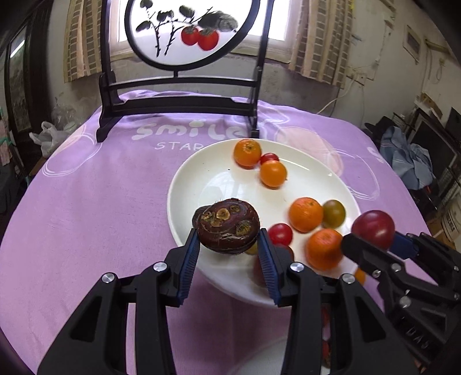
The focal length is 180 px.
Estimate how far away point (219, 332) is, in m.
0.12
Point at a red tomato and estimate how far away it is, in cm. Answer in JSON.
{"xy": [209, 38], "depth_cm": 23.1}
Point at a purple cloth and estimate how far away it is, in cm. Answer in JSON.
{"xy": [92, 215], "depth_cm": 18.6}
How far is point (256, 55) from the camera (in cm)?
73.0
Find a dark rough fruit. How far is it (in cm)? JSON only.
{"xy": [228, 226], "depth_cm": 10.9}
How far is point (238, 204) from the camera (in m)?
0.12
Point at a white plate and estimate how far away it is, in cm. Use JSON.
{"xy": [210, 177], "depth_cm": 25.1}
